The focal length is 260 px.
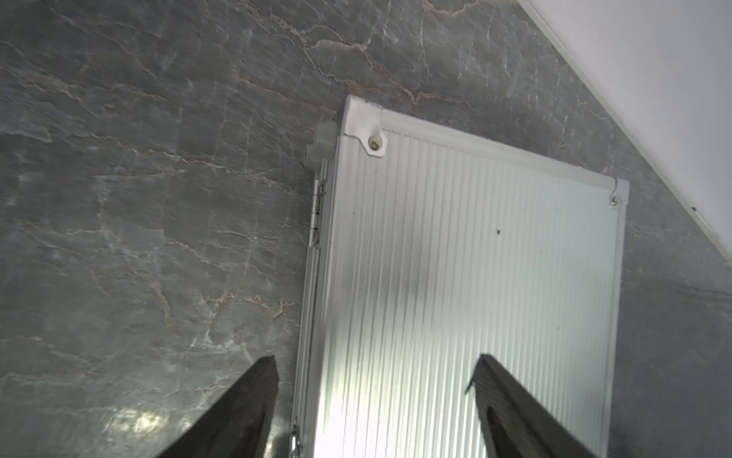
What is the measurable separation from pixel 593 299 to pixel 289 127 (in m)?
0.220

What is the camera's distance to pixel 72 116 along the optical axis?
118mm

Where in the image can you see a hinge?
(317, 212)

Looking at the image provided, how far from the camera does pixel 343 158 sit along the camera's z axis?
0.103 metres

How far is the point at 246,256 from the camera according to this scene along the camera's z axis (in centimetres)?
14.7

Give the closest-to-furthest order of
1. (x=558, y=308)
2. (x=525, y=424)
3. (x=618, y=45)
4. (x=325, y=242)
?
(x=525, y=424)
(x=325, y=242)
(x=558, y=308)
(x=618, y=45)

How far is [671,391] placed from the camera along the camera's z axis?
1.115 ft

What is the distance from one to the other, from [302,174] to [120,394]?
0.139 meters

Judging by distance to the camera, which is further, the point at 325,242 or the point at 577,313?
the point at 577,313

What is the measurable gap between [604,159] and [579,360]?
217 mm

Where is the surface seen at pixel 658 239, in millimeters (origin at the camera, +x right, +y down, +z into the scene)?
(360, 17, 318)

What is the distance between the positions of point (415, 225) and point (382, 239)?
17mm

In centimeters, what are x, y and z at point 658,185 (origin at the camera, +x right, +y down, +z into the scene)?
(35.7, -4.6, 31.6)

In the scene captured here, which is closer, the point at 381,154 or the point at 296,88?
the point at 381,154

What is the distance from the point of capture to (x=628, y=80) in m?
0.268

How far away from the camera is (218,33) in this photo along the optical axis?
13.9 centimetres

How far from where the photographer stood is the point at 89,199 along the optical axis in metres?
0.121

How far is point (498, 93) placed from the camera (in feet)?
0.705
